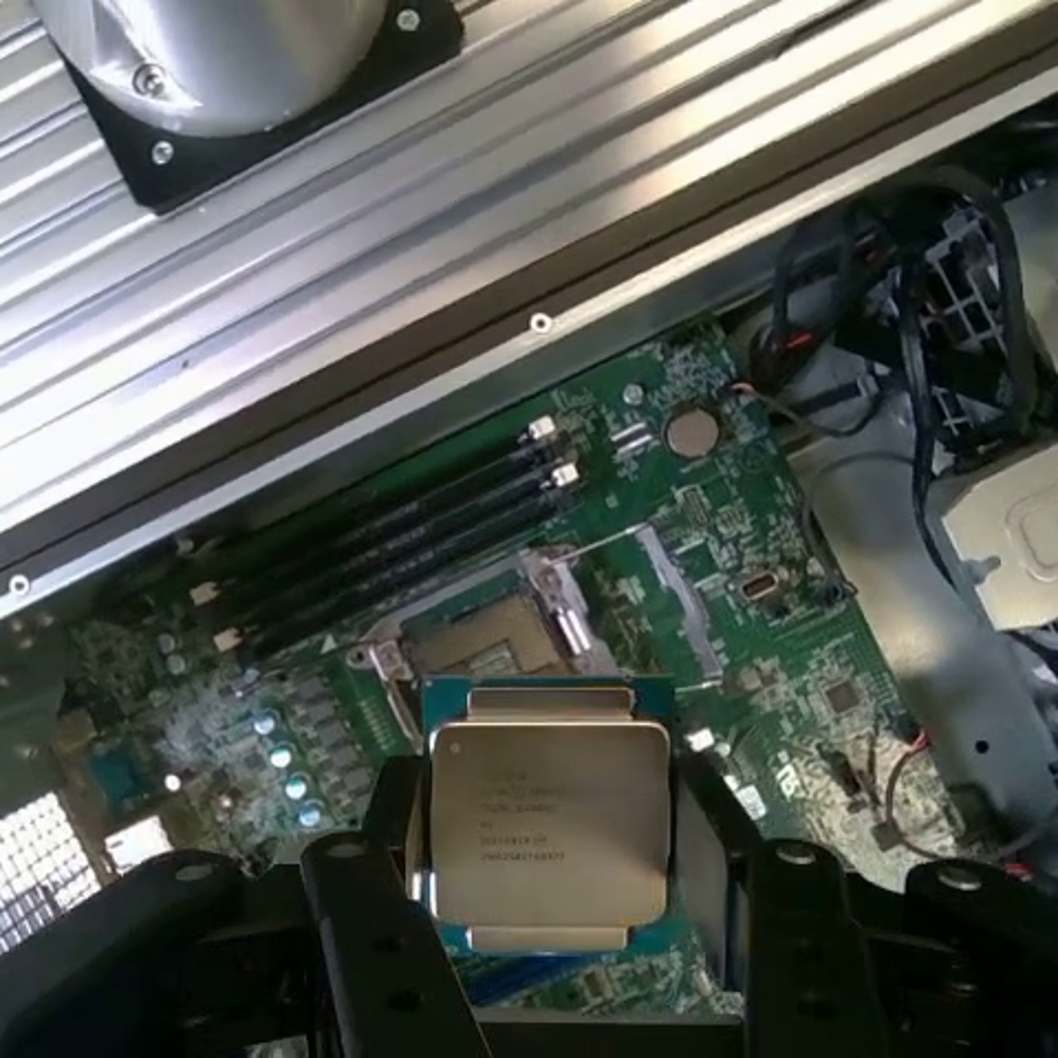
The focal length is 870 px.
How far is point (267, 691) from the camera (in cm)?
35.5
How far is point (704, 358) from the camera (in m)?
0.35
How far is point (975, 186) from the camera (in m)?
0.24
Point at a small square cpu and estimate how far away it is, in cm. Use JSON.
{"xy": [552, 770], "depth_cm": 13.7}
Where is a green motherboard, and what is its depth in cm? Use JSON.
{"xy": [611, 527], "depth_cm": 34.9}
